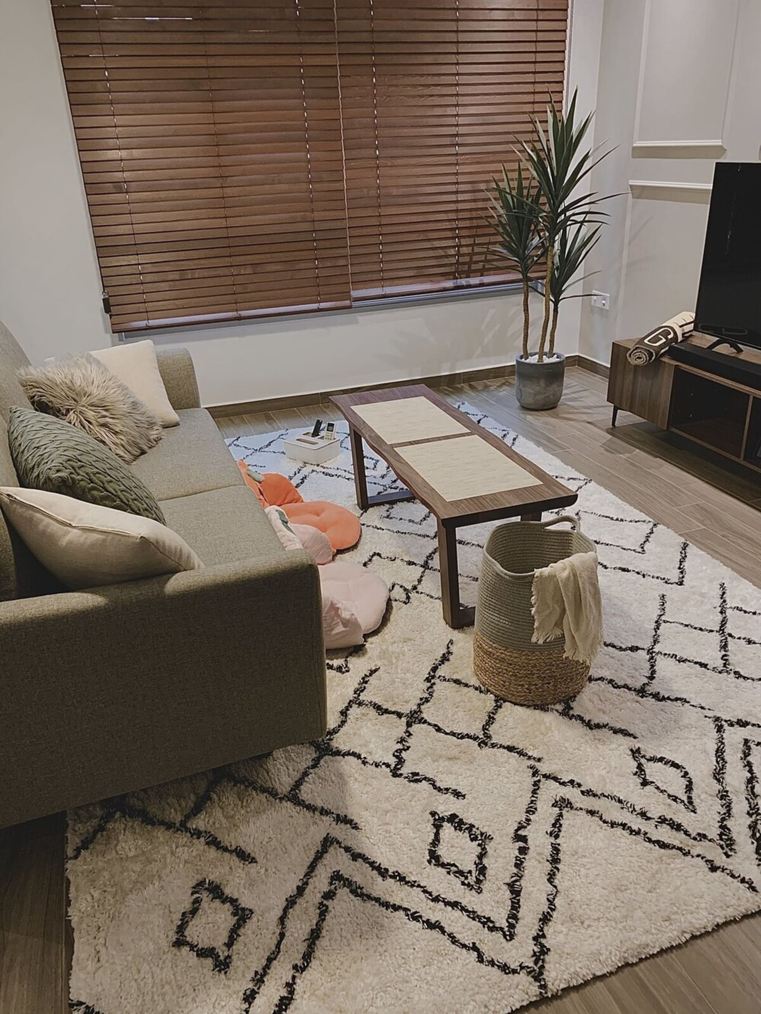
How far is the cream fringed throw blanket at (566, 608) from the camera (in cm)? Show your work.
Opposite edges: (579, 552), (581, 663)
Physical span ≈ 25.5 cm
Apparent span = √((581 − 579)² + (663 − 552)²) = 111 px
Focal length ≈ 770 px
Depth = focal length × physical span ÷ apparent span = 770 × 25.5 ÷ 111 = 176.9 cm
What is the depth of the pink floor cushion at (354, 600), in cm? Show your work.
Opposite edges: (348, 561), (348, 649)
Physical span ≈ 27.0 cm
Apparent span = 649 − 561 = 88 px
Depth = focal length × physical span ÷ apparent span = 770 × 27.0 ÷ 88 = 236.2 cm
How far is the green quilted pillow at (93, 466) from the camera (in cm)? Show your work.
Opposite edges: (10, 409), (164, 524)
Physical span ≈ 42.0 cm
Apparent span = √((164 − 10)² + (524 − 409)²) = 192 px
Depth = focal length × physical span ÷ apparent span = 770 × 42.0 ÷ 192 = 168.4 cm
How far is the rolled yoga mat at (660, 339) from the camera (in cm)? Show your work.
Opposite edges: (629, 362), (694, 316)
Physical span ≈ 36.1 cm
Apparent span = √((694 − 629)² + (362 − 316)²) = 80 px
Depth = focal length × physical span ÷ apparent span = 770 × 36.1 ÷ 80 = 347.5 cm
